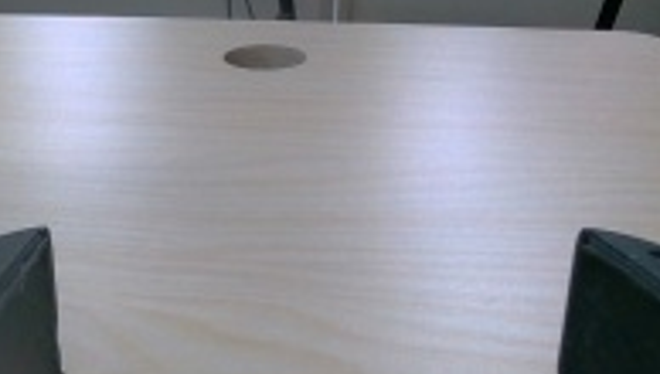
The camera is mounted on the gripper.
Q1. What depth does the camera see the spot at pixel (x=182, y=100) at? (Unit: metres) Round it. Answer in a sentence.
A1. The spot at pixel (x=182, y=100) appears at a camera distance of 0.37 m.

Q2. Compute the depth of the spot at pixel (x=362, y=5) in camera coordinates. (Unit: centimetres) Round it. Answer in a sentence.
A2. Relative to the camera, the spot at pixel (x=362, y=5) sits at a depth of 151 cm.

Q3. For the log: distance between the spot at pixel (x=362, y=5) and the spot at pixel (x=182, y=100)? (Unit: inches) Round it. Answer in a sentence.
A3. Going straight from the spot at pixel (x=362, y=5) to the spot at pixel (x=182, y=100) covers 47 in.

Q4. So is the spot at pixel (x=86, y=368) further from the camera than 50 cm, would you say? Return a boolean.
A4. False

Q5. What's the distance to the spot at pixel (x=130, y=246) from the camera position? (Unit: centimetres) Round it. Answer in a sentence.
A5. The range from the camera to the spot at pixel (x=130, y=246) is 25 cm.

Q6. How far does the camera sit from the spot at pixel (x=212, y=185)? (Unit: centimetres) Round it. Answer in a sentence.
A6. The spot at pixel (x=212, y=185) appears at a camera distance of 29 cm.

